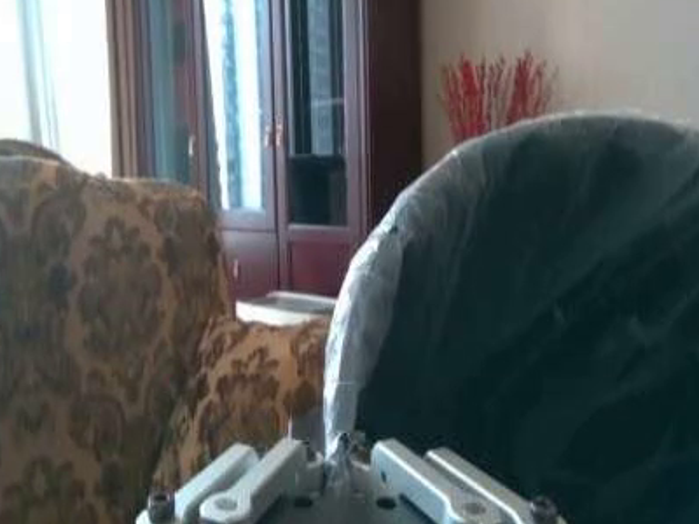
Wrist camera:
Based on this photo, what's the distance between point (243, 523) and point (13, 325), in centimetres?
~94.1 centimetres
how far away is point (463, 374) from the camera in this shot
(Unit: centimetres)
~24.8 centimetres
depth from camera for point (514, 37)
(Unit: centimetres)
~223.9 centimetres
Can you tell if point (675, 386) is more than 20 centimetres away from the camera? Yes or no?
yes
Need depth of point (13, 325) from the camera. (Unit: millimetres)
~900 millimetres
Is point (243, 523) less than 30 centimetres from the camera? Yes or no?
yes
